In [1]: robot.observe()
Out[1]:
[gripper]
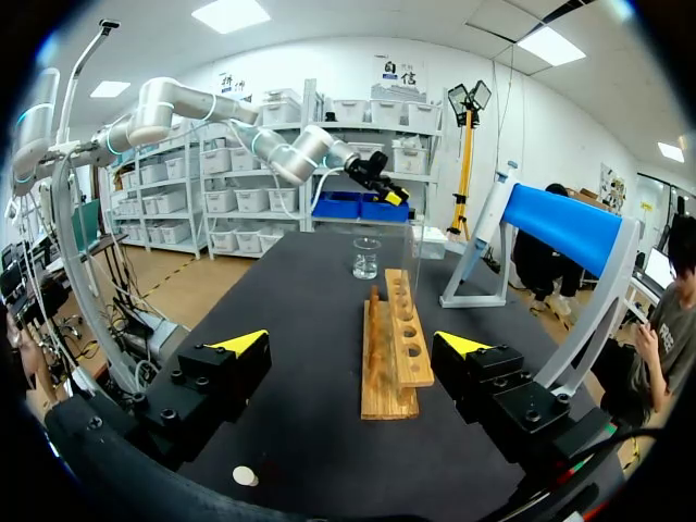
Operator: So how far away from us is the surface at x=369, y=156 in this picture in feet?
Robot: About 5.8 ft from the camera.
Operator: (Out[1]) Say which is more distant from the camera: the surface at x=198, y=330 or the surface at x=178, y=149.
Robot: The surface at x=178, y=149 is further away.
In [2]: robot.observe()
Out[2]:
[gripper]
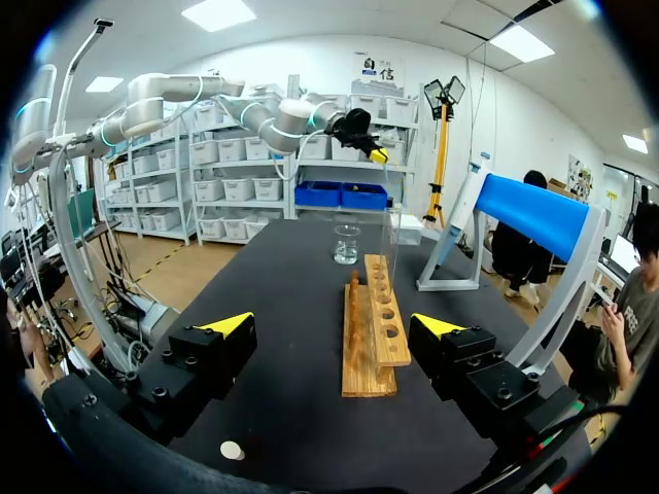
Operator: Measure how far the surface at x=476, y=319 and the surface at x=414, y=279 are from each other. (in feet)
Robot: My estimate is 0.6 ft.
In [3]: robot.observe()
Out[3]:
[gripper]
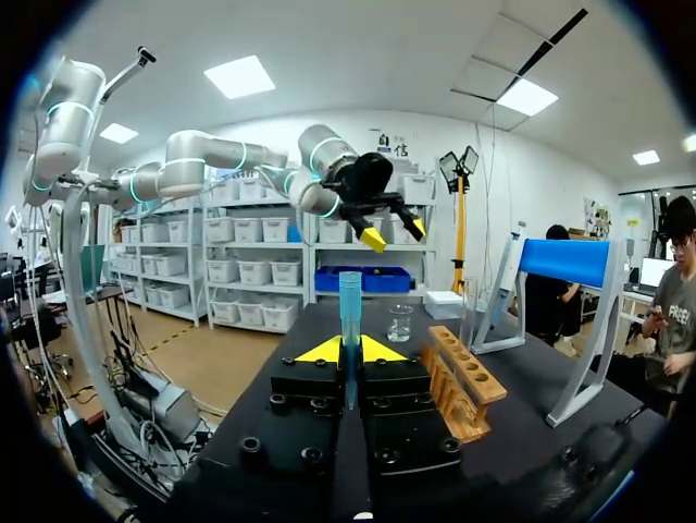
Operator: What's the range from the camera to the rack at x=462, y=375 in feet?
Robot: About 0.8 ft.
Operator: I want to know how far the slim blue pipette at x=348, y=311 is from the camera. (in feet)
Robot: Estimated at 0.4 ft.
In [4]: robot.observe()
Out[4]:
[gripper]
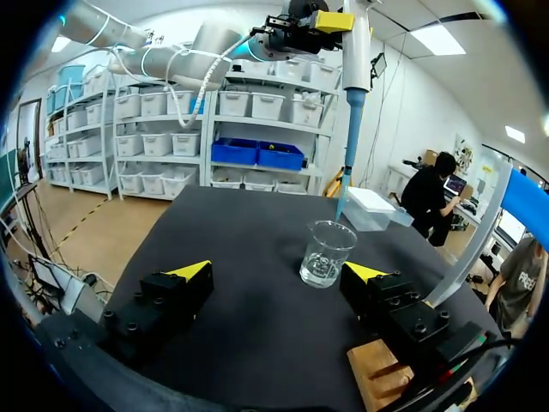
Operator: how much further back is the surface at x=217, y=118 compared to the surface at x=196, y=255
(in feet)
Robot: The gap is 3.8 ft.
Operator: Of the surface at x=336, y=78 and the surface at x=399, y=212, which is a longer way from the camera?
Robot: The surface at x=336, y=78.
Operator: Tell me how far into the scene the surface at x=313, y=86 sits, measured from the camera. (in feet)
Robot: The depth is 4.5 ft.
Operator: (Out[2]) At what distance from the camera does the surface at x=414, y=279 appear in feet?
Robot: Roughly 1.6 ft from the viewpoint.
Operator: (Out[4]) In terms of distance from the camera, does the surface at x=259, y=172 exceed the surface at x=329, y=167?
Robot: no
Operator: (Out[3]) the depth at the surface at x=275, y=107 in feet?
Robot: I'd say 7.5 ft.
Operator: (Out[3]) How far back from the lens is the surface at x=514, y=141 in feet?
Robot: The camera is 7.8 ft from the surface at x=514, y=141.
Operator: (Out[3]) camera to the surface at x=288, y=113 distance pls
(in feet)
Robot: The surface at x=288, y=113 sits about 8.1 ft away.
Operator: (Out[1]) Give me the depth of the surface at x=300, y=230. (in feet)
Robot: Looks like 6.9 ft.
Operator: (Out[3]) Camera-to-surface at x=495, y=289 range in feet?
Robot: Its depth is about 1.4 ft.
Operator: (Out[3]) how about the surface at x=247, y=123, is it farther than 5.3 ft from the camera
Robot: yes
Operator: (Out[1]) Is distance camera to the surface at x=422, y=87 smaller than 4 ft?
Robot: no
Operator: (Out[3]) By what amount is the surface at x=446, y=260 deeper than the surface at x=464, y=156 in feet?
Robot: Estimated 2.8 ft.
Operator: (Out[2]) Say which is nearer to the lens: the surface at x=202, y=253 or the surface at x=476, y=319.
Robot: The surface at x=476, y=319 is nearer the lens.
